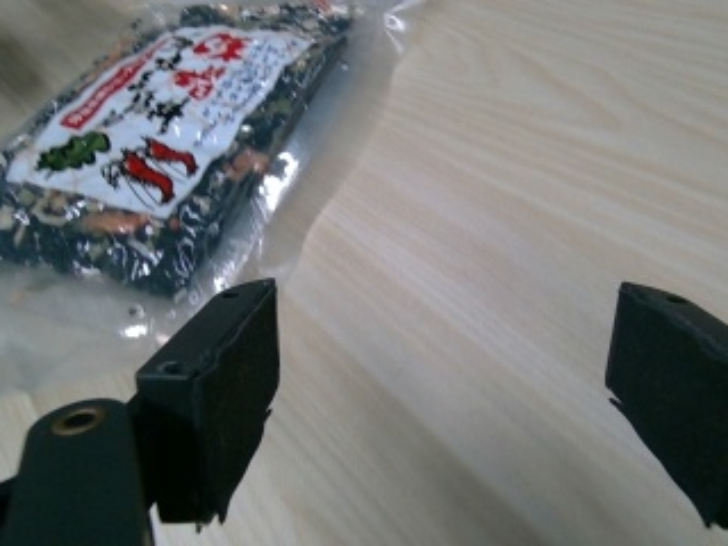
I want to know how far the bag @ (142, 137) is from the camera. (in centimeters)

21.9 cm

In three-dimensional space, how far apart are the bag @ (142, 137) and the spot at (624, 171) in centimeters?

19.4 cm

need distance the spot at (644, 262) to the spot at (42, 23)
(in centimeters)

41.5 cm

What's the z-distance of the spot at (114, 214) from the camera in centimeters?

19.5 cm

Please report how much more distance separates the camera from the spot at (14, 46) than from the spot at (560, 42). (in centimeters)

13.7 cm

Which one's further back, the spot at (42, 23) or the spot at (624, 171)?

the spot at (42, 23)

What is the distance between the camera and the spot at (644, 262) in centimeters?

14.4 cm

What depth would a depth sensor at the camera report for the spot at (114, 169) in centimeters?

21.0 cm

